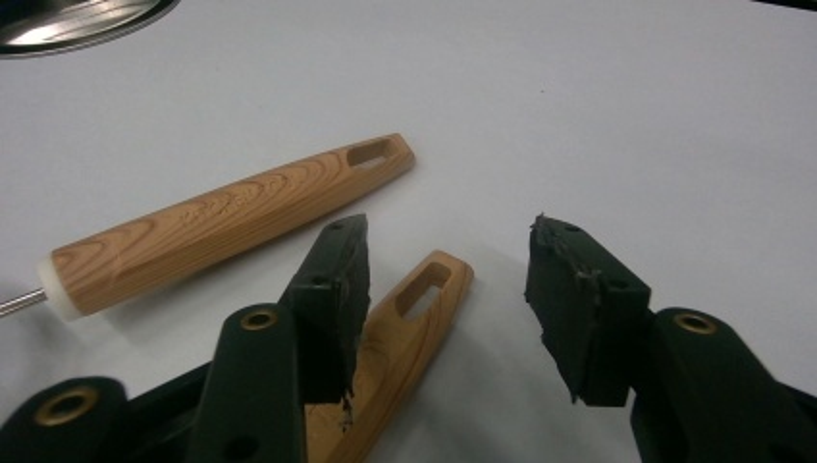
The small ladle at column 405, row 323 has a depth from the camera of 114 millimetres.
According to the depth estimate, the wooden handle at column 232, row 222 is 130 millimetres from the camera.
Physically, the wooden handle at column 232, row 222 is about 123 millimetres in length.
